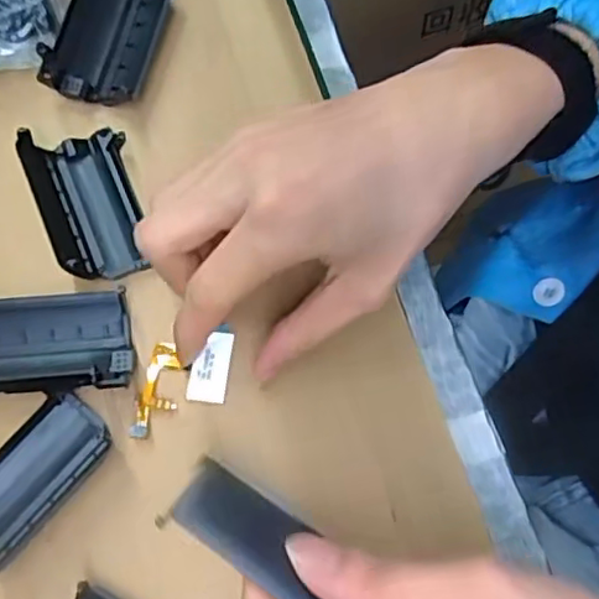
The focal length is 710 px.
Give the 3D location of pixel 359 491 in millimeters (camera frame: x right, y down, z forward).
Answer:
(25, 81, 296)

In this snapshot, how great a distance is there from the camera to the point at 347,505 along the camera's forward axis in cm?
29.3

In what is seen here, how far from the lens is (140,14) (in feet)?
1.20

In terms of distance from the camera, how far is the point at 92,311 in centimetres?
31.4

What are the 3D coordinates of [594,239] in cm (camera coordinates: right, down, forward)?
(18.7, -3.7, 45.2)

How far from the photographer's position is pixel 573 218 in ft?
1.55

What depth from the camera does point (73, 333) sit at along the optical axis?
0.31m

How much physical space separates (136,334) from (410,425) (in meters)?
0.13

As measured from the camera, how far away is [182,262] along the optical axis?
0.922ft

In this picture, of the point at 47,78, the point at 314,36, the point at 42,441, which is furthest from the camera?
the point at 314,36

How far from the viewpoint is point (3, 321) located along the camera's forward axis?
0.31 m

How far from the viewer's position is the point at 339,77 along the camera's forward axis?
14.49 inches

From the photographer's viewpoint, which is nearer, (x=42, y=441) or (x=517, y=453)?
(x=42, y=441)

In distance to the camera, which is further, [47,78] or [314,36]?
[314,36]

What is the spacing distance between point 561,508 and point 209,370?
0.25m

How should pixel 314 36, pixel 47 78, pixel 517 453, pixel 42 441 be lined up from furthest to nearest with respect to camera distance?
pixel 517 453 → pixel 314 36 → pixel 47 78 → pixel 42 441

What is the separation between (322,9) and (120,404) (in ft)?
0.74

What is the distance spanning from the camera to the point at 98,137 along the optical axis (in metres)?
0.34

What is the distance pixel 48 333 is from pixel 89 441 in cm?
5.2

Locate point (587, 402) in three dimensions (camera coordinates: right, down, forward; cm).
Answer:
(17.3, 6.3, 42.4)

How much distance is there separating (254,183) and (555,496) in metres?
0.30

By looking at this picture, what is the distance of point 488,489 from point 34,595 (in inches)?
7.57
